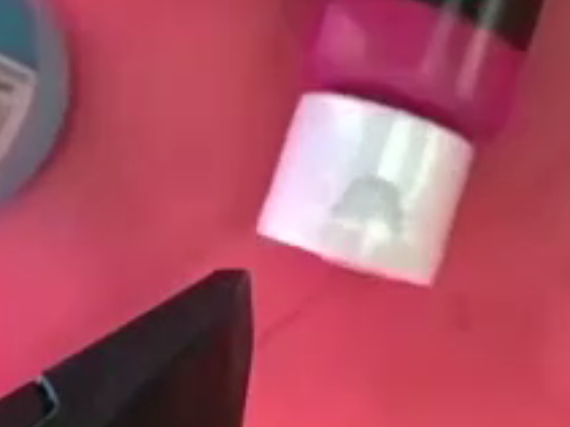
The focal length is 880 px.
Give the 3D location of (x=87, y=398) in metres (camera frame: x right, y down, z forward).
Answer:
(-0.016, 0.015, 0.076)

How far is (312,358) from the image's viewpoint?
5.78 inches

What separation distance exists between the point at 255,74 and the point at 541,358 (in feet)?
0.222

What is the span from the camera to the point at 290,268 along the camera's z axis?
148 millimetres

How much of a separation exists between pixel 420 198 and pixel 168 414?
0.167 ft

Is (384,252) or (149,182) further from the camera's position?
(149,182)

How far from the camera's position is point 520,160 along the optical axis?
0.144 metres

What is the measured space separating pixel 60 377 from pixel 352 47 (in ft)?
0.194

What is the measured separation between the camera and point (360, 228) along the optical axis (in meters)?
0.118

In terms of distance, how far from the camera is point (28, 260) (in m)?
0.154

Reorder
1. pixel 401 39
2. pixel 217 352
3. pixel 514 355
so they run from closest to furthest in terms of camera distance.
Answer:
pixel 217 352 → pixel 401 39 → pixel 514 355

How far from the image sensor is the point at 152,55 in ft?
0.501

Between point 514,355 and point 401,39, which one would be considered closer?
point 401,39

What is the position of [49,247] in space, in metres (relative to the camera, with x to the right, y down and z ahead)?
(-0.039, 0.006, 0.153)

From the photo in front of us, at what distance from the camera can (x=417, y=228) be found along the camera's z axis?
11.9 centimetres

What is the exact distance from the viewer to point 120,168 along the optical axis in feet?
0.500

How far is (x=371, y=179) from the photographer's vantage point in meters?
0.117

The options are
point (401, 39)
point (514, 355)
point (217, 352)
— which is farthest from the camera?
point (514, 355)

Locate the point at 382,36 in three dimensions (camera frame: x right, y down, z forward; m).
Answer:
(0.013, -0.024, 0.115)

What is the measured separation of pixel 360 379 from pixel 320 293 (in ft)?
0.052

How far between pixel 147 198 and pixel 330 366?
0.042 meters

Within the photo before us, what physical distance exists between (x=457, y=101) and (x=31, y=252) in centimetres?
7.9
